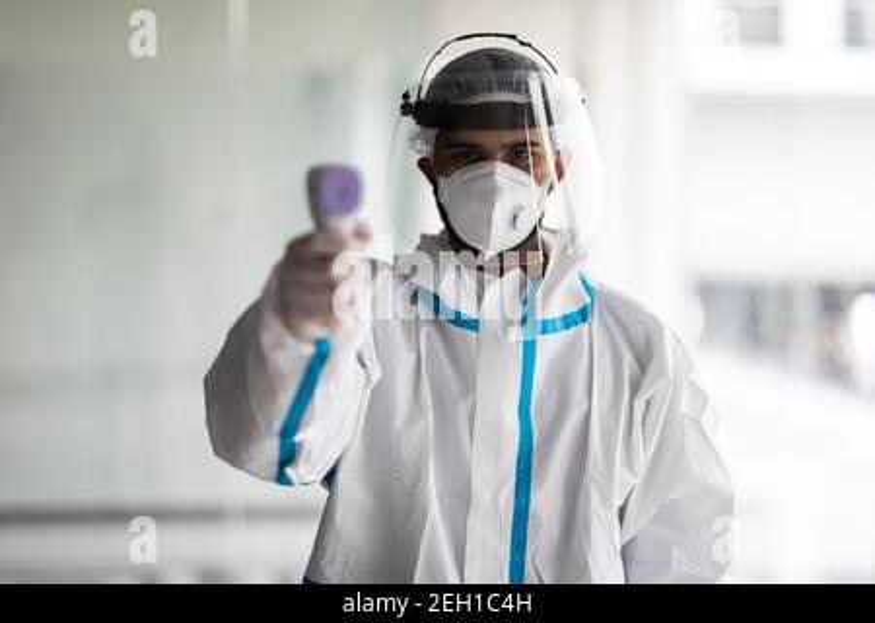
When you look at this photo, can you tell me which of the two, the man in white protective suit seen at x=477, y=366 or the infrared forehead thermometer seen at x=335, y=197, is positioned farther away from the camera that took it?
The man in white protective suit.

How far is the white n95 respirator mask seen at x=490, y=205 located from the infrared forehead thermometer seen at x=335, y=197? No need to be exact. Don't use digits.
One foot.

Distance of the white n95 respirator mask seen at x=490, y=205 from the lens? No need to be exact. Don't use digits.
Five feet.

between the spot at x=337, y=185 and the face shield seen at x=492, y=156 which is further from camera
The face shield seen at x=492, y=156.

